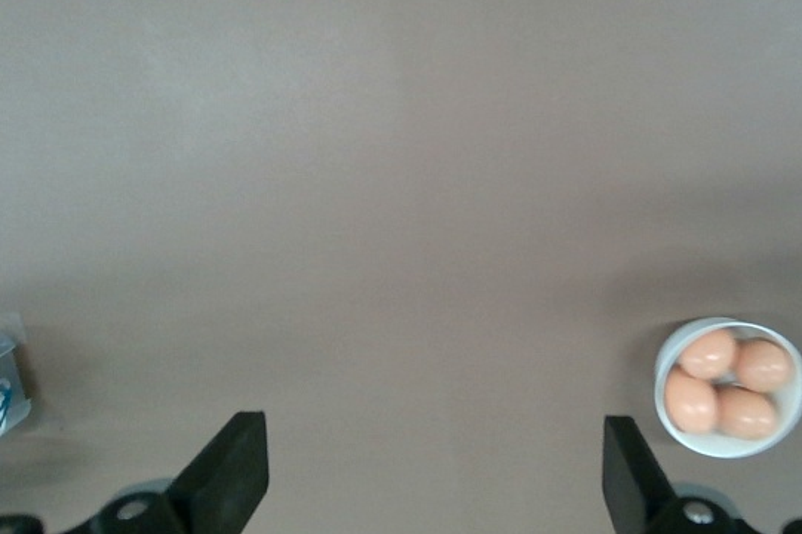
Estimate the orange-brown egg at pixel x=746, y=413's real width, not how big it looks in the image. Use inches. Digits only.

1.8

